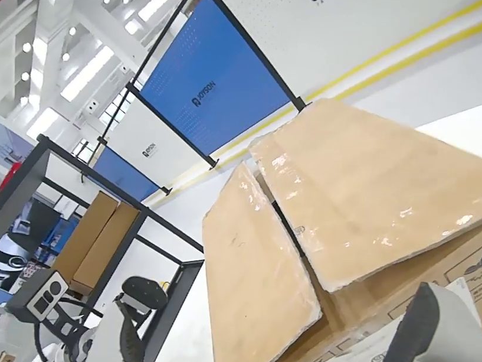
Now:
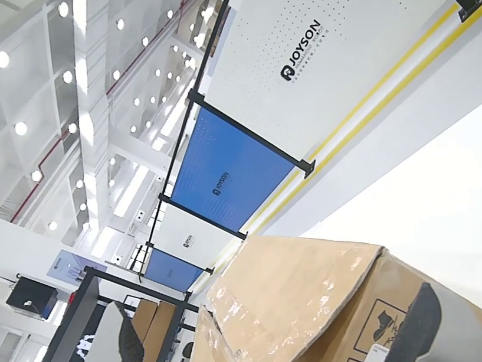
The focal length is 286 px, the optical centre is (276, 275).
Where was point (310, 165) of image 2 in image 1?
[305, 105]
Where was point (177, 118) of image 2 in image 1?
[162, 4]
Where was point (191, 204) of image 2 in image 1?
[163, 106]
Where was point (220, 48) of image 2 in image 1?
out of view
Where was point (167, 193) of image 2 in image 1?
[138, 85]
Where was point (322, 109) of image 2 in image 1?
[335, 49]
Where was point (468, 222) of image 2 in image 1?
out of view
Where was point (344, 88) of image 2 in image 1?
[365, 35]
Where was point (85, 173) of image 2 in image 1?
[37, 37]
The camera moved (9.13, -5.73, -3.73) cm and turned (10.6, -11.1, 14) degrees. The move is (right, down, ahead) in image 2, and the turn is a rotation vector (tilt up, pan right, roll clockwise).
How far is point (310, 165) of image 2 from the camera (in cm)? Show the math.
Same point in image 1: (305, 105)
Lens distortion: too large to triangulate
Estimated depth ≈ 251.4 cm
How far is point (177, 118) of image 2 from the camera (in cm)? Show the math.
Same point in image 1: (162, 4)
Lens distortion: too large to triangulate
Estimated depth ≈ 590.5 cm
